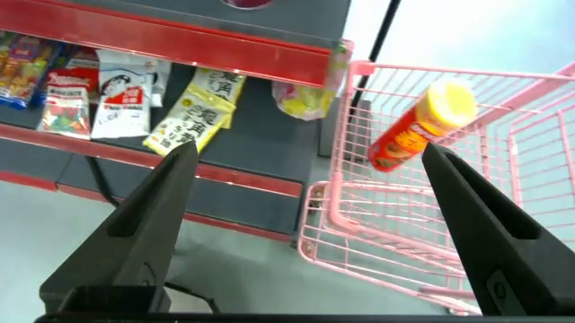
<question>Looking at this photo, would you say point (50, 65) is nearer to the camera than point (443, 62)? True or false?</question>
<answer>true</answer>
<question>Looking at this photo, would you say point (103, 135) is nearer to the camera than point (211, 187)? True or false?</question>
<answer>true</answer>
<question>Looking at this photo, would you say point (211, 21) is nearer to the camera than point (475, 35)? True or false?</question>
<answer>true</answer>
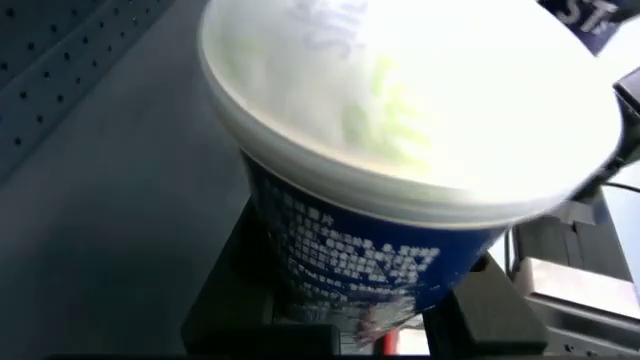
<question>Looking at this photo, would you say point (182, 290) is nearer to the camera than point (67, 168)? True or false?</question>
<answer>true</answer>
<question>Looking at this photo, would you say point (128, 91) is nearer to the camera than point (116, 317)? True or false?</question>
<answer>false</answer>
<question>Looking at this photo, would you say point (156, 224) is nearer to the camera than point (582, 335)? True or false?</question>
<answer>true</answer>
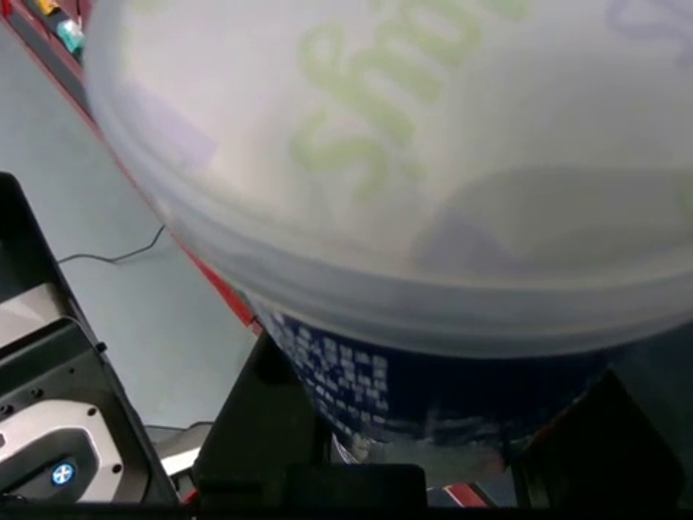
<question>Looking at this photo, would you say point (237, 324) is nearer to the camera than point (685, 367)? True or false?</question>
<answer>false</answer>
<question>Looking at this photo, would you say point (189, 393) is nearer to the camera than point (54, 227)? True or false?</question>
<answer>true</answer>
